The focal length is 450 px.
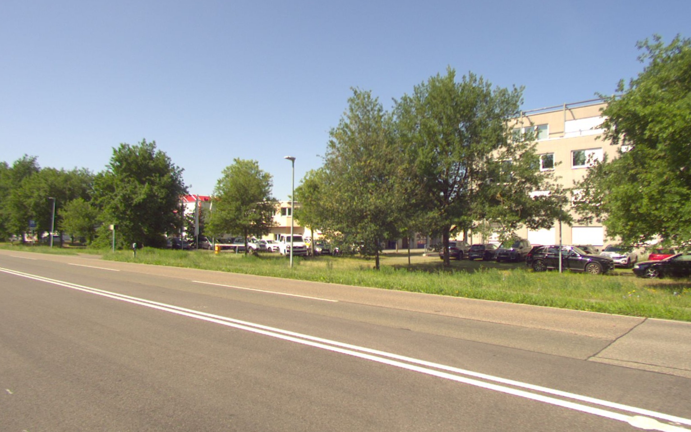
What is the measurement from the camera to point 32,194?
58720 millimetres

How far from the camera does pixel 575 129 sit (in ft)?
134

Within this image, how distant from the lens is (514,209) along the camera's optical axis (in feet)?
88.9

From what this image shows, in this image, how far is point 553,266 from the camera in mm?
26239

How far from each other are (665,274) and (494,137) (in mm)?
10695

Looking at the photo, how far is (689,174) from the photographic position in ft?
54.6

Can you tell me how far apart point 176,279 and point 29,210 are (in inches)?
2271

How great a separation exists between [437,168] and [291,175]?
9.04m

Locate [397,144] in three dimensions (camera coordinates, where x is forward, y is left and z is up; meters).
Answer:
(25.01, -2.89, 3.84)

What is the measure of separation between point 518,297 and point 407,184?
13807mm

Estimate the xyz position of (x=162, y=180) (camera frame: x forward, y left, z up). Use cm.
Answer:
(4355, 1764, 331)

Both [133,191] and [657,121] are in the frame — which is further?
[133,191]

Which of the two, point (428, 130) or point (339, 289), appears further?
point (428, 130)

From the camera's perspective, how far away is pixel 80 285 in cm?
1270

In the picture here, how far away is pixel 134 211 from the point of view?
4196 centimetres

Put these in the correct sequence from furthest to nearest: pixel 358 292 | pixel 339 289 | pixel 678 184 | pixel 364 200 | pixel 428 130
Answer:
pixel 428 130 → pixel 364 200 → pixel 678 184 → pixel 339 289 → pixel 358 292

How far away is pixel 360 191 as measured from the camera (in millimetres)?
23630

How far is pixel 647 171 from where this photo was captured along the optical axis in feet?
50.3

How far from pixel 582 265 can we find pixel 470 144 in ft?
30.2

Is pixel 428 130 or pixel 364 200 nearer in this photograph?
pixel 364 200

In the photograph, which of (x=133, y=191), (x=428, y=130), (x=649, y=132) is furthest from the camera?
(x=133, y=191)

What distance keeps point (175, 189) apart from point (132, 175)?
4.47 meters

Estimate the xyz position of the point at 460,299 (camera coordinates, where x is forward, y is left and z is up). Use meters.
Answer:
(11.06, -2.85, -2.00)
